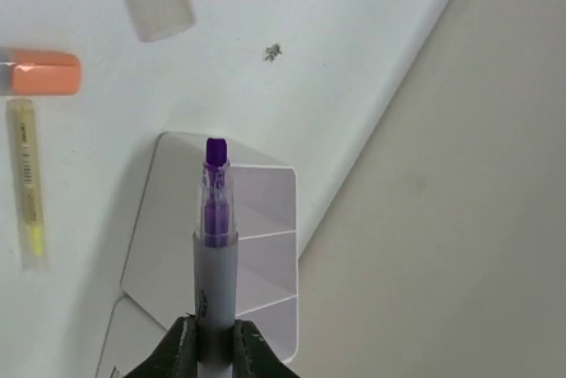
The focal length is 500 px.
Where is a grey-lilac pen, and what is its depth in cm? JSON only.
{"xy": [216, 235], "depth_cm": 11.6}
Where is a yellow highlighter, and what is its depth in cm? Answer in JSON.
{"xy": [21, 107], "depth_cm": 28.4}
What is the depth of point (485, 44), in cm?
58.7
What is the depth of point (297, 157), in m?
0.539
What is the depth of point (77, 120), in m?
0.321
